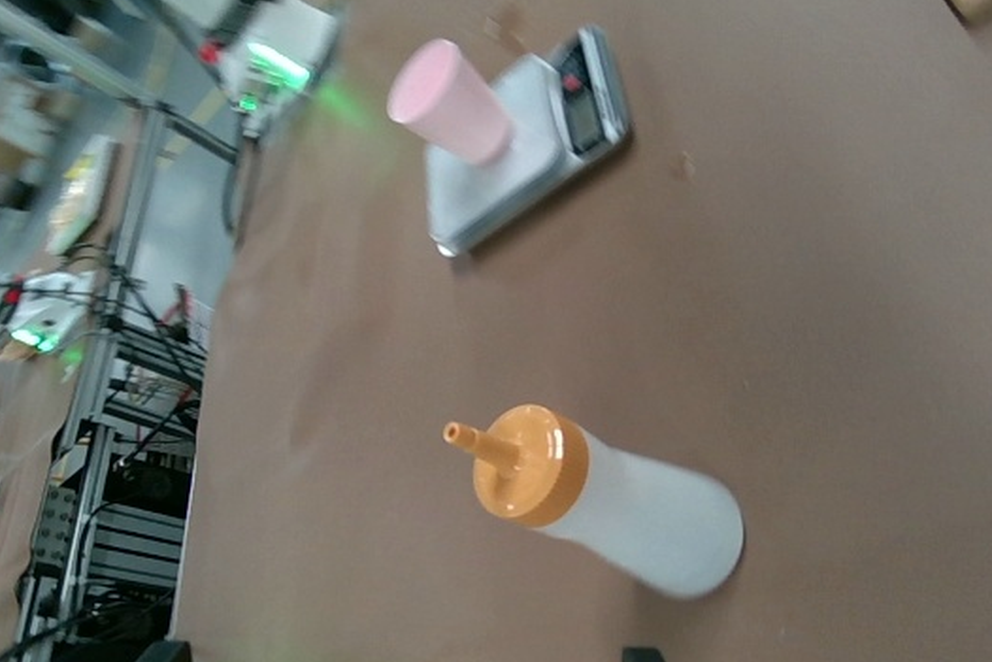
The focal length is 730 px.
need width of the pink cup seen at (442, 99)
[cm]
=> Somewhere near 6.5 cm.
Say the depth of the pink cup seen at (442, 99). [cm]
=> Somewhere near 57.1 cm.
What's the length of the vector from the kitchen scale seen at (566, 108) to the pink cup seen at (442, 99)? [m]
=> About 0.112 m.
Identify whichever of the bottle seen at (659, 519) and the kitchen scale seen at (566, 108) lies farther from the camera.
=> The kitchen scale sits farther back.
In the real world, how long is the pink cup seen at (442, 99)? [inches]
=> Probably 4.1 in.
